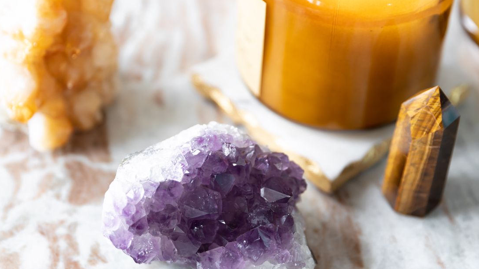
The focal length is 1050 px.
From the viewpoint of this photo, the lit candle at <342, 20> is 388 mm away.
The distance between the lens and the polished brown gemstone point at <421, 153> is 386 mm.
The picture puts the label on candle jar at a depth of 421 mm.
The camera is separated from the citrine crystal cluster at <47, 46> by 412 mm.
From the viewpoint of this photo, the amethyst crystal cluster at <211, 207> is 372 mm away.
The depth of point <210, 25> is 498 mm.
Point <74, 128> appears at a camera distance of 444 mm.
